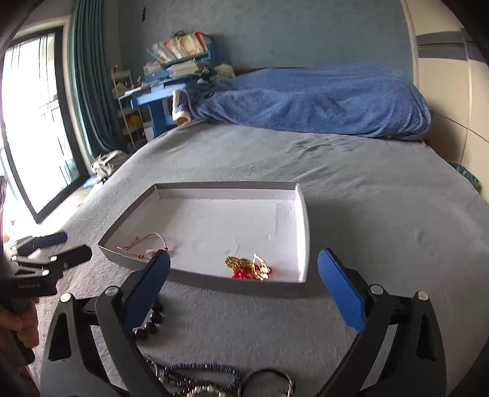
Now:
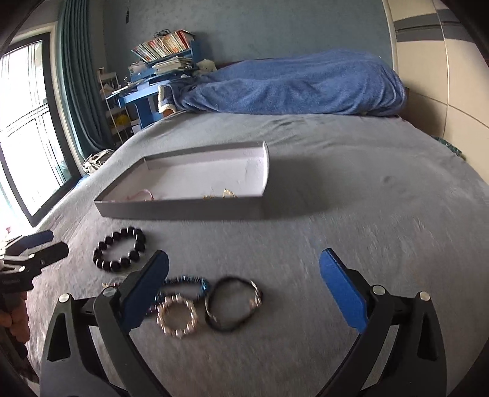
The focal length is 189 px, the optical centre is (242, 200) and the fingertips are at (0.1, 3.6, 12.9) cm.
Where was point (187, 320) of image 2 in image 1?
out of view
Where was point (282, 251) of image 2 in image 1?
[317, 338]
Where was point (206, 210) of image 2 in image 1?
[235, 286]
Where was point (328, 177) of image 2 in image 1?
[364, 233]
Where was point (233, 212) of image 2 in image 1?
[266, 290]
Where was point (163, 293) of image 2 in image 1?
[191, 379]
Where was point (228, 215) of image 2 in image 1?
[259, 293]
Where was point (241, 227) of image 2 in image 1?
[274, 305]
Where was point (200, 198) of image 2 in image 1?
[228, 276]
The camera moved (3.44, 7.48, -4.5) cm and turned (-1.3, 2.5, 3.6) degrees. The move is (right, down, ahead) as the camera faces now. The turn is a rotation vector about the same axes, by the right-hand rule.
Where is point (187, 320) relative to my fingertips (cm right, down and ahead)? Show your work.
Same point in image 1: out of view, so can't triangulate
Depth by eye ≈ 13.5 cm
Right of the camera ≈ -4.7 cm
Down from the camera ≈ 10.5 cm
Offset = (right, down, depth) - fingertips = (-4.7, 10.5, 13.5) - (0.1, 3.6, 12.9) = (-4.8, 6.9, 0.6) cm
Between the fingers? no
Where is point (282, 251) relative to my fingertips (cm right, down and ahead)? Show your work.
Same point in image 1: (317, 338)
Lens distortion: too large to triangulate
Depth by eye ≈ 18.8 cm
Right of the camera ≈ 4.2 cm
Down from the camera ≈ 5.3 cm
Offset = (right, down, depth) - fingertips = (4.2, 5.3, 18.8) - (0.1, 3.6, 12.9) = (4.1, 1.7, 5.9) cm
Between the fingers? no
